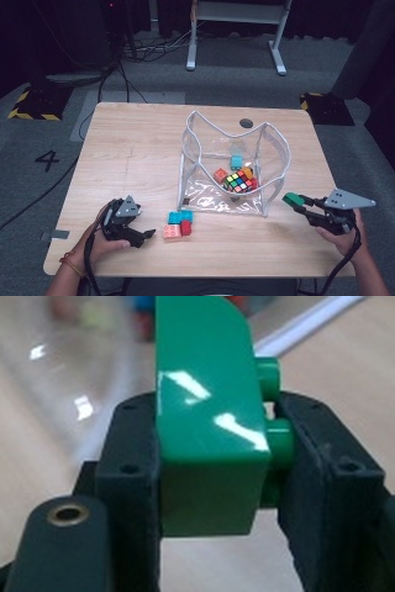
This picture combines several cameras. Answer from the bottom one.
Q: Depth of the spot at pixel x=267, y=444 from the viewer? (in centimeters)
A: 8.7 centimeters
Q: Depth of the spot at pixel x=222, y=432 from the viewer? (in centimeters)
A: 8.7 centimeters
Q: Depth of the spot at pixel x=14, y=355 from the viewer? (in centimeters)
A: 22.3 centimeters
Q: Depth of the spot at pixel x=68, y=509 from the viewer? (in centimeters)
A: 6.9 centimeters
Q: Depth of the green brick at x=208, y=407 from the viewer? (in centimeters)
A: 9.0 centimeters
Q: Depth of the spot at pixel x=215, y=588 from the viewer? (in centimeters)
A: 17.2 centimeters
